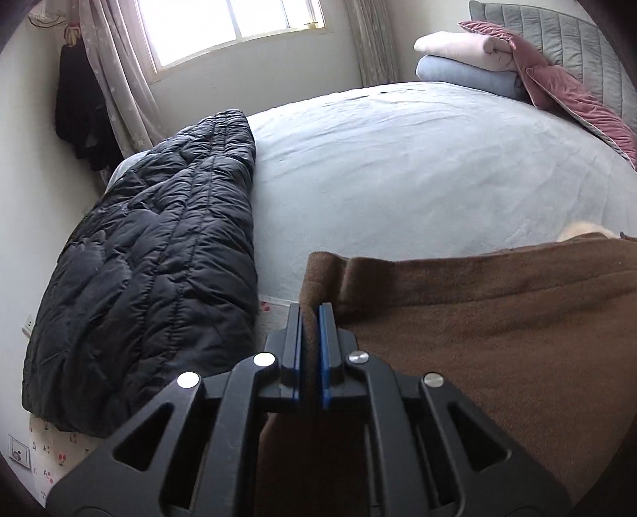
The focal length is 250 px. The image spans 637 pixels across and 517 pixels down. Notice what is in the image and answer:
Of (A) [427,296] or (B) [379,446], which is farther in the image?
(A) [427,296]

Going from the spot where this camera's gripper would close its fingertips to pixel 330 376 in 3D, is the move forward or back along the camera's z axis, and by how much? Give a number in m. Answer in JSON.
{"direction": "back", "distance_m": 0.062}

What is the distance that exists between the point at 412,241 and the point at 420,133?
0.830ft

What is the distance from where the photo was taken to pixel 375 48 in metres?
1.464

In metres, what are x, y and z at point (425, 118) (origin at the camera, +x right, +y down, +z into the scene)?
(0.225, -0.261, 0.384)

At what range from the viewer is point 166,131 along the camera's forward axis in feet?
4.550

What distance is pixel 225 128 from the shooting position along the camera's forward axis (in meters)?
0.394

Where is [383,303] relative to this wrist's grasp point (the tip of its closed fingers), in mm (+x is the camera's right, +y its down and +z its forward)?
(49, -2, 21)

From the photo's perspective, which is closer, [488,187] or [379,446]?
[379,446]

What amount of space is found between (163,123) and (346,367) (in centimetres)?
197.0

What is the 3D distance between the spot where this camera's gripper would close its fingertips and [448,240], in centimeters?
12.9

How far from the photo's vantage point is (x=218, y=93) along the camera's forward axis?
144.7 centimetres

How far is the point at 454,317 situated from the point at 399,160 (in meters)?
0.210

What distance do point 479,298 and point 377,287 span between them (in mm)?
72

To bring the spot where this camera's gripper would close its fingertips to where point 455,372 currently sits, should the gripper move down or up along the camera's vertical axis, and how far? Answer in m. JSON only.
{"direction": "down", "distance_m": 0.032}

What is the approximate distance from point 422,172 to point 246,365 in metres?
0.263

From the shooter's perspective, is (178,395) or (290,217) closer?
(178,395)

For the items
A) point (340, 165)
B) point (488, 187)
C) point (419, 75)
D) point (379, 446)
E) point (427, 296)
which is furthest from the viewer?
point (419, 75)

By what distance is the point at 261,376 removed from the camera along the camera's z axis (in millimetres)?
67

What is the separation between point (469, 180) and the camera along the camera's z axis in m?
0.221

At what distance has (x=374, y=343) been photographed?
5.31 inches

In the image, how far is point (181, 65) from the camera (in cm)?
119.9

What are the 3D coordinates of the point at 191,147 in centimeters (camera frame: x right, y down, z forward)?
(-19.1, -17.1, 33.7)

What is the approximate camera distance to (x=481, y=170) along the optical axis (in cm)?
22.9

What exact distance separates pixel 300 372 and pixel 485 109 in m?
0.694

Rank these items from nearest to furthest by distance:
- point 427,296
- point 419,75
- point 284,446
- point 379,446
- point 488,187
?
point 379,446 → point 284,446 → point 427,296 → point 488,187 → point 419,75

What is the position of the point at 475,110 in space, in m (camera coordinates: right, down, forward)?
(0.397, -0.341, 0.410)
